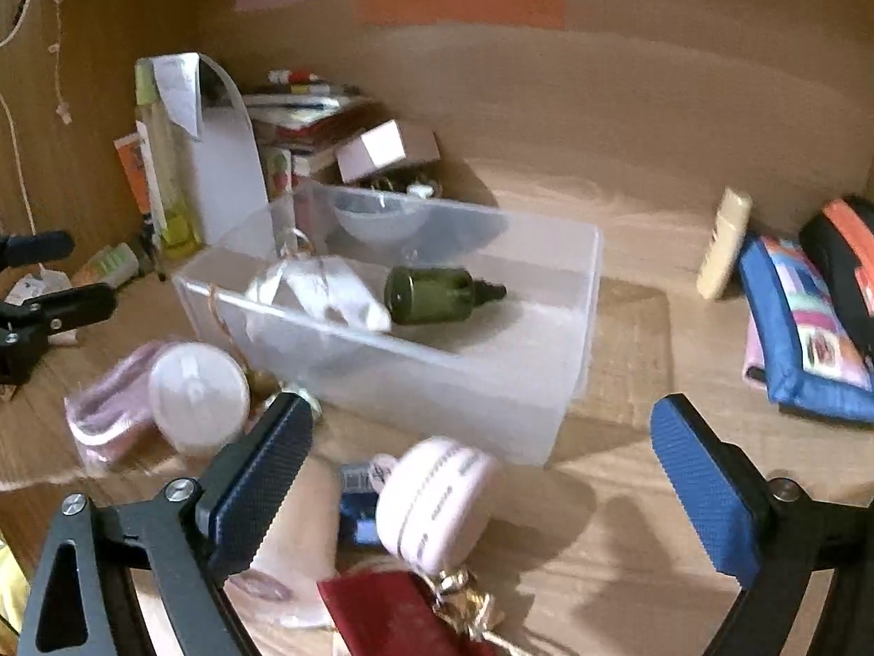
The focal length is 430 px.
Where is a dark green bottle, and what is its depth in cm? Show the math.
Pixel: (442, 295)
Opposite edges: (444, 267), (444, 323)
Apparent span = 323 - 267 = 56 px
Real span ≈ 3.8 cm
Depth = focal length · real span / apparent span = 430 · 3.8 / 56 = 29.2 cm
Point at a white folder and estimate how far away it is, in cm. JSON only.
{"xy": [229, 175], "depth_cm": 35.5}
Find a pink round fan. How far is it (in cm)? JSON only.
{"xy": [435, 506], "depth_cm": 14.7}
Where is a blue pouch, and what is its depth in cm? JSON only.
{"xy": [808, 335], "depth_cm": 22.2}
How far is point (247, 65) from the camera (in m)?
0.43
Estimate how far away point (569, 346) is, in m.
0.31
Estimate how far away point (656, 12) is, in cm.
28.7
